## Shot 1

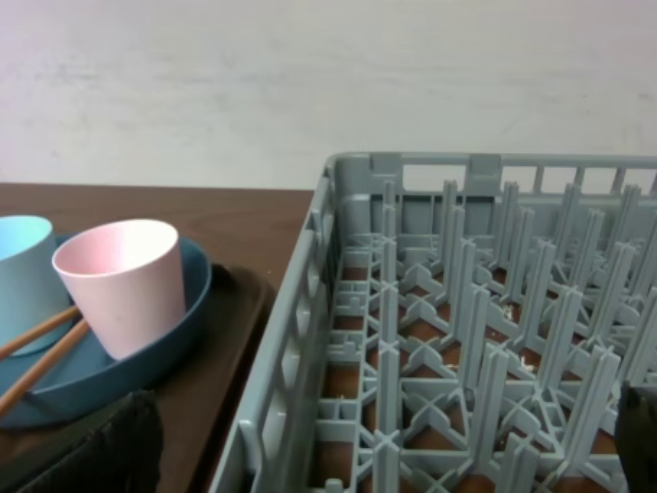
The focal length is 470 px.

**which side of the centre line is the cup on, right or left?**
Left.

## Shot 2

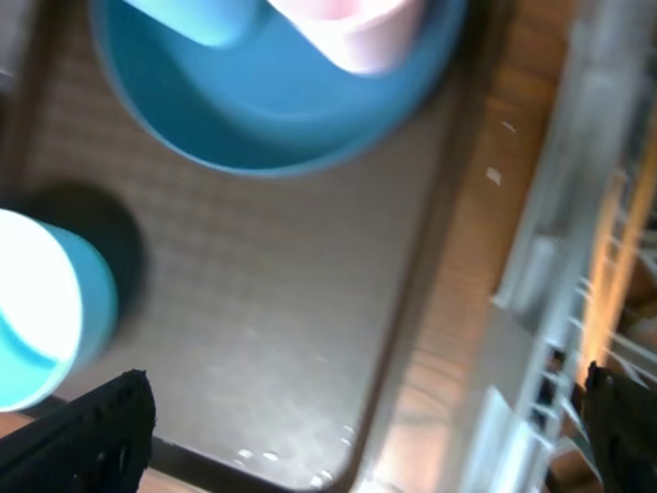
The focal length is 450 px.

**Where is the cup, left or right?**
Left.

